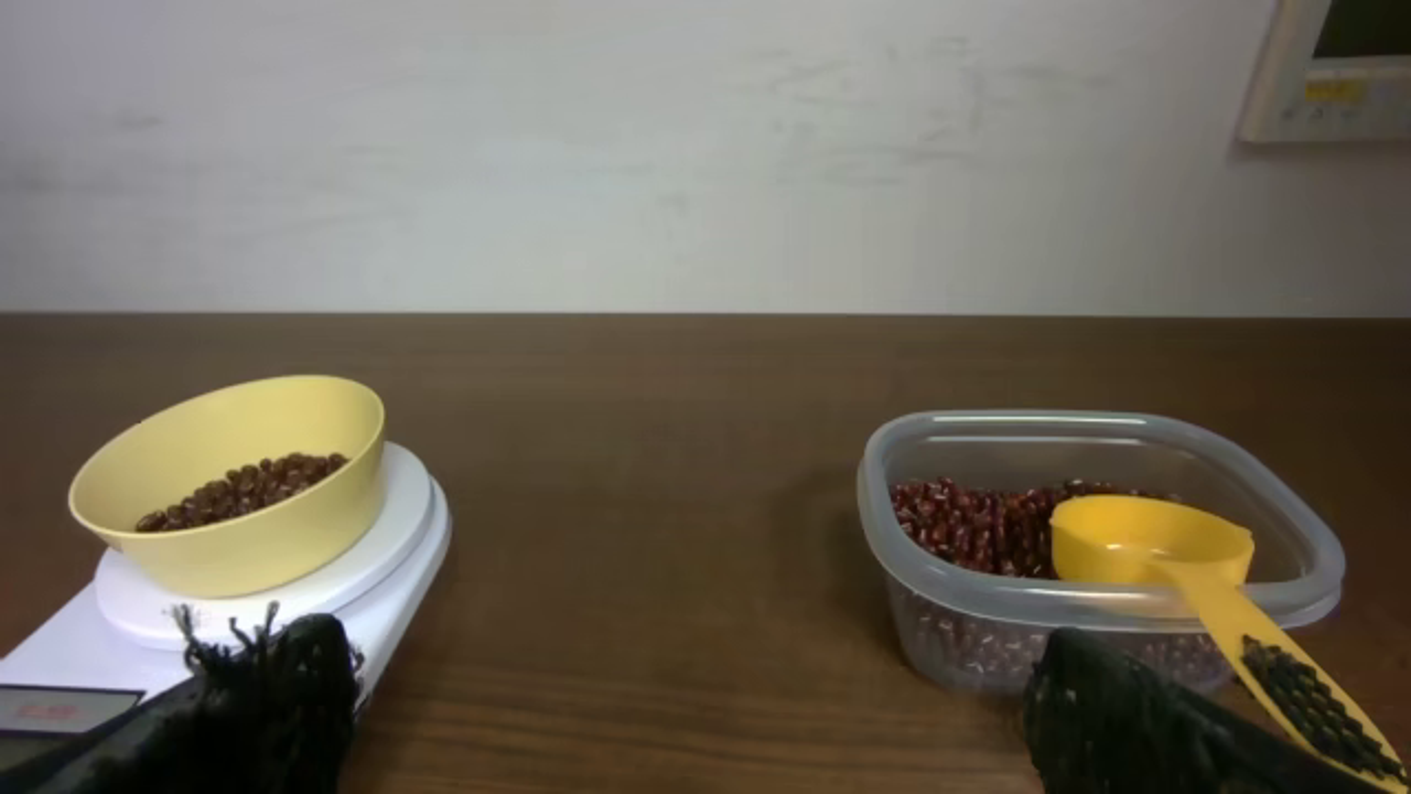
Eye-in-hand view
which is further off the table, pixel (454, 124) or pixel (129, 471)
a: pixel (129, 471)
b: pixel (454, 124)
b
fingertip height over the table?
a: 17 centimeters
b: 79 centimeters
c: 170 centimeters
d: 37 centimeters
a
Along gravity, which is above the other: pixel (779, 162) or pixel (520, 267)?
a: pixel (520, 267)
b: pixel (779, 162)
b
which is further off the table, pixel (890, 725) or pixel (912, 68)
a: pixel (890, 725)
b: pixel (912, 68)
b
